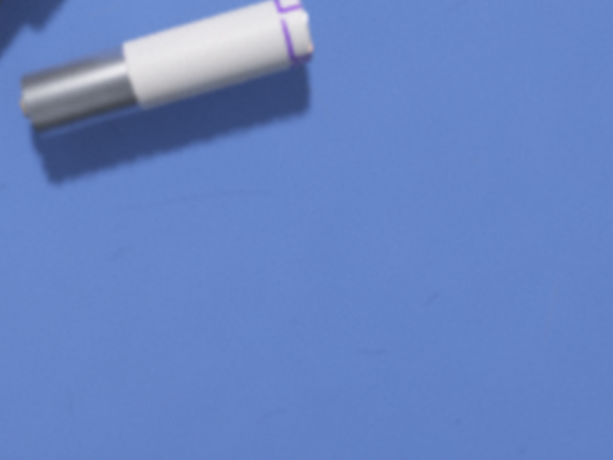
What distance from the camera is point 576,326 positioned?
191mm

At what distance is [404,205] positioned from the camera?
0.175 metres

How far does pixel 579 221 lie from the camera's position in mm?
181

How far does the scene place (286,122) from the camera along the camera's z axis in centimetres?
16.5

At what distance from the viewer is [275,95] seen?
16.3 cm

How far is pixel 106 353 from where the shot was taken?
0.587 feet

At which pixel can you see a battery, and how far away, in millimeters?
[168,65], 147 millimeters

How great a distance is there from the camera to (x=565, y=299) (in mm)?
188

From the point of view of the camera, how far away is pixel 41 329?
0.175m
